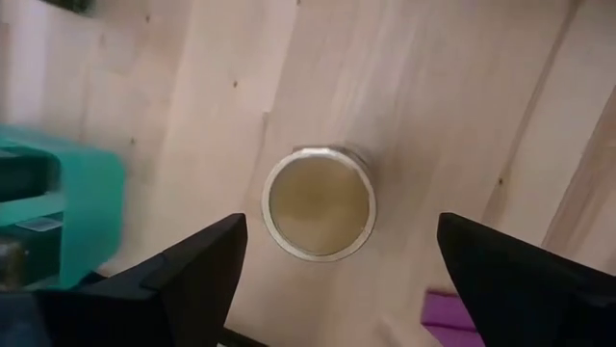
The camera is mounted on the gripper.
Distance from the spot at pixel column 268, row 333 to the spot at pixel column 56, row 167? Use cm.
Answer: 26.9 centimeters
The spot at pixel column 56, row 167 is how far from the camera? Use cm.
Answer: 31.2 centimeters
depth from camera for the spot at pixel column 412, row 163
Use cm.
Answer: 24.9 centimeters
